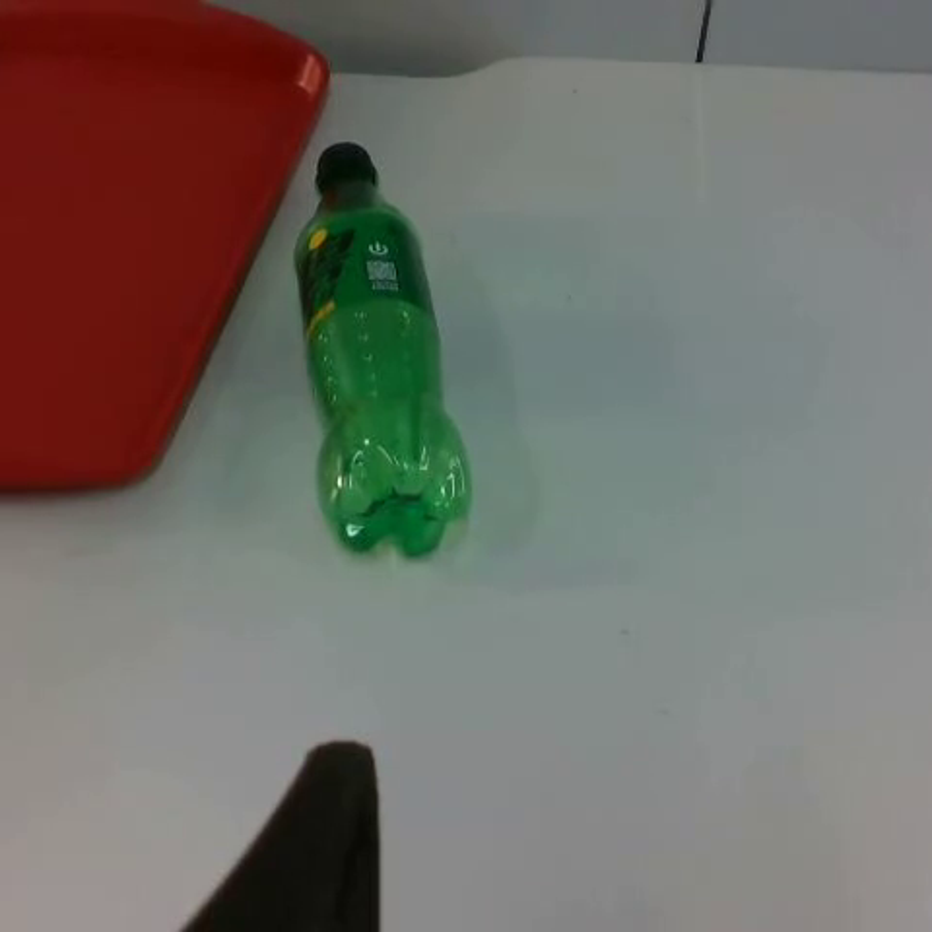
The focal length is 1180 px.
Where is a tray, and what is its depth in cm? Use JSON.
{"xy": [45, 199], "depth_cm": 63.9}
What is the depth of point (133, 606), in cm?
47.2
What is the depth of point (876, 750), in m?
0.428
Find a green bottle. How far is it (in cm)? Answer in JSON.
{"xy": [395, 474], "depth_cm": 45.7}
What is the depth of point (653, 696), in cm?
44.3
